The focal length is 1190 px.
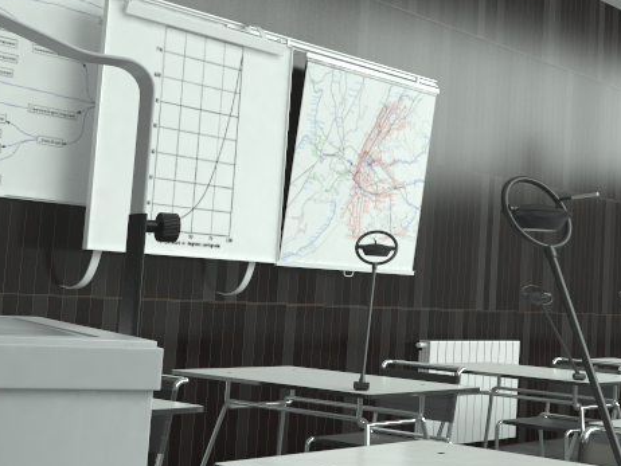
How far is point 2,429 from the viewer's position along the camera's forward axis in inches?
45.4

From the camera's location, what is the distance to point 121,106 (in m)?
5.04

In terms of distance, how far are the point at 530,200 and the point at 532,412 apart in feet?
4.76

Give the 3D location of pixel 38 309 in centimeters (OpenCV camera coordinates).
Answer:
(-114, 32, 500)

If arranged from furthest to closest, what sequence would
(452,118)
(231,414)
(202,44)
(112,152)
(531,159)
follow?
1. (531,159)
2. (452,118)
3. (231,414)
4. (202,44)
5. (112,152)

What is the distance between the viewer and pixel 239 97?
18.4 feet

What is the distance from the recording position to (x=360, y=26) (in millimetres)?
6685

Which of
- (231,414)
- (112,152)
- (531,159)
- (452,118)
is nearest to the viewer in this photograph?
(112,152)

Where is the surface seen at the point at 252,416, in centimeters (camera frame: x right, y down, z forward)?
(-29, 92, 604)

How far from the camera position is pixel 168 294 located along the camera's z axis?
557 cm

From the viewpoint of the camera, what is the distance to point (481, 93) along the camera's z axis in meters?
7.66

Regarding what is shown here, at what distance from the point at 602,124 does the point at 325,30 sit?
3.32 m

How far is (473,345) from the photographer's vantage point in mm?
7461

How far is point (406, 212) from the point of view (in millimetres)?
6856

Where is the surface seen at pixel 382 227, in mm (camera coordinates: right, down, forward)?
(403, -32, 6695)

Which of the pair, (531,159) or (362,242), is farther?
(531,159)

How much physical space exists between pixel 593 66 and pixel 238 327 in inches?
165

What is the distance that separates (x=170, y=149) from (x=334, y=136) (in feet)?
4.20

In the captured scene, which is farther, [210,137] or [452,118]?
[452,118]

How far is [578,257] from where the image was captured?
8.69m

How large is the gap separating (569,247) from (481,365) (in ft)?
10.3

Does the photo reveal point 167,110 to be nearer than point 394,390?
No

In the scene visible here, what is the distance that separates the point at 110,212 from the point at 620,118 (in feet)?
17.6
